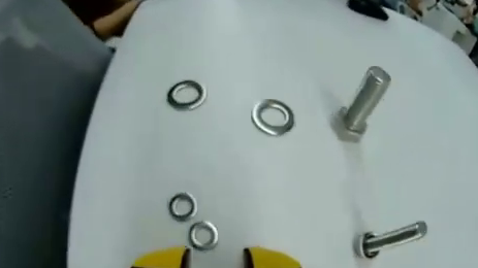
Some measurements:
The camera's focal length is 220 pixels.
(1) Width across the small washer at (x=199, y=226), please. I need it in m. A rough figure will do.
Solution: 0.02 m
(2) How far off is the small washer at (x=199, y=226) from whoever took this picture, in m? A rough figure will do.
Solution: 0.14 m
